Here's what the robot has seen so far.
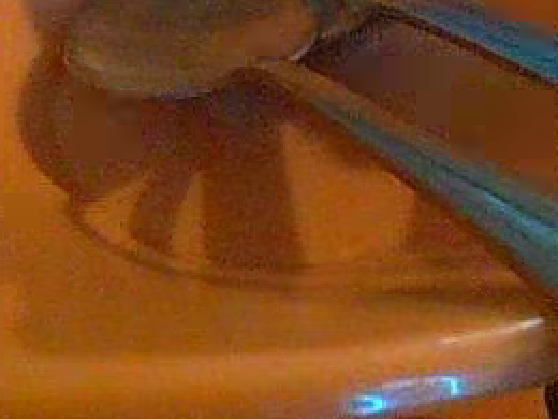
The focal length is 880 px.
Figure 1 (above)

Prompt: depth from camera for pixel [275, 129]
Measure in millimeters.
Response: 128

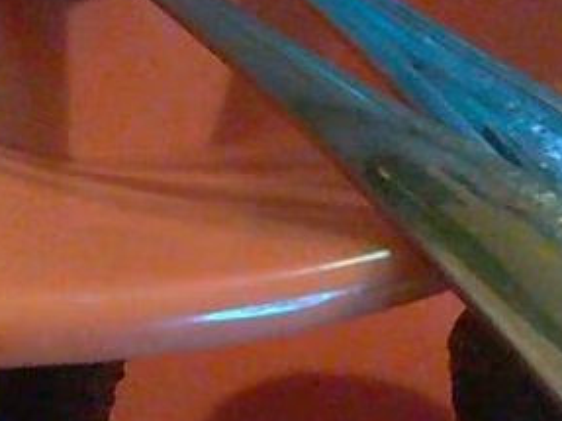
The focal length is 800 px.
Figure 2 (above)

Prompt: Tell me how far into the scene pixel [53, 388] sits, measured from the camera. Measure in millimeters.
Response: 72

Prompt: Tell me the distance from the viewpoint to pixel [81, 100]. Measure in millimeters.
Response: 118

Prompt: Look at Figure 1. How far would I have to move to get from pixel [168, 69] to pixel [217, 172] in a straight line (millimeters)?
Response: 19

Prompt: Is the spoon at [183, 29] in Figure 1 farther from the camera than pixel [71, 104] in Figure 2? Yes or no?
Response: Yes

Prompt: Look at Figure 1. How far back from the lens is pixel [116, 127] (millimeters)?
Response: 136

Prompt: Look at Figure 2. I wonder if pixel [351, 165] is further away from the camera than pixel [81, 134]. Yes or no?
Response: No

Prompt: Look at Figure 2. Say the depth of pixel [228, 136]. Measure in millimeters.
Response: 107

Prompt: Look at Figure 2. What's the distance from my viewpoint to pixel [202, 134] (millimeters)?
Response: 110

